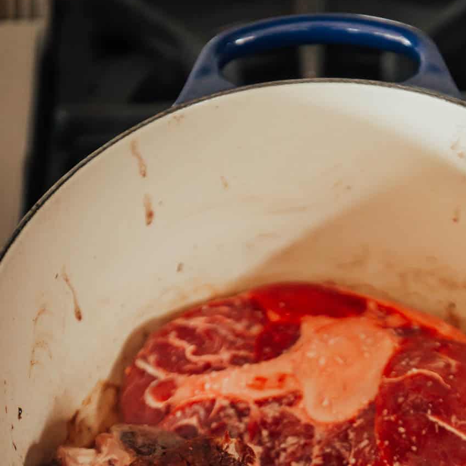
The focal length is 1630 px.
Q: So how far away from us is the pot handle near (315, 35) in this picture, in centimetres?
A: 59.1 centimeters
Q: Compute the depth of the piece of meat with bone near (329, 393) in camera coordinates. Give it in centimetres.
A: 59.1 centimeters
Q: How far is the piece of meat with bone near (329, 393) away from the pot handle near (315, 35), in centimetres?
A: 13.0 centimeters
